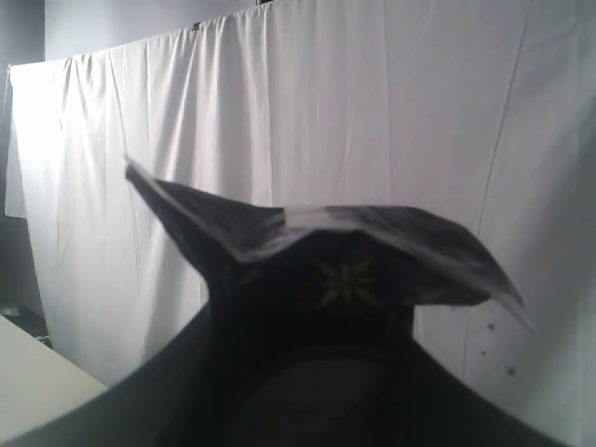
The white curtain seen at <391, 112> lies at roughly 64.6 centimeters from the camera.
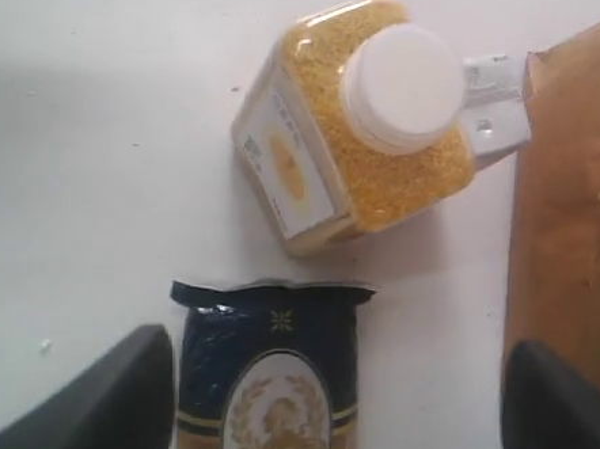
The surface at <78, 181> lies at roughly 33.3 centimeters from the camera.
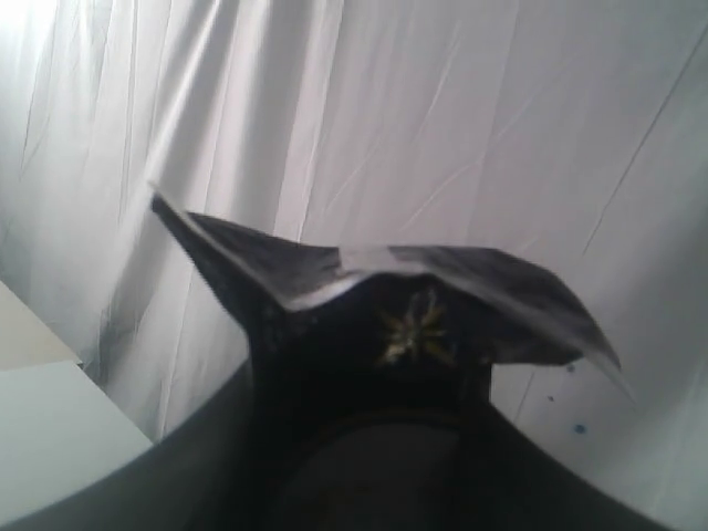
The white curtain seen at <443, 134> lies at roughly 61.6 centimeters from the camera.
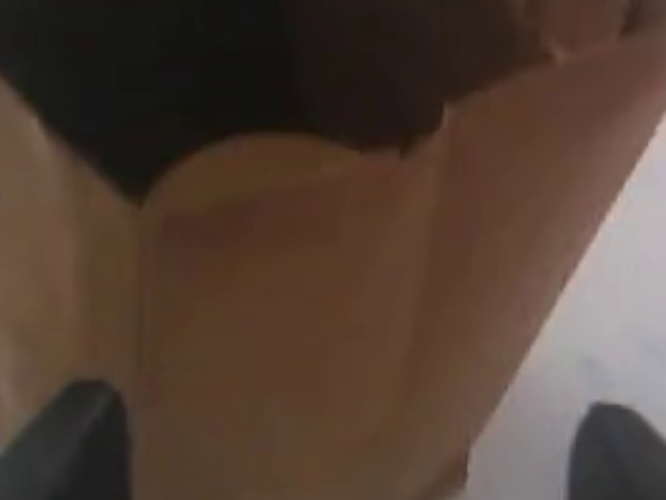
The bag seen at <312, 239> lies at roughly 25.6 centimeters from the camera.
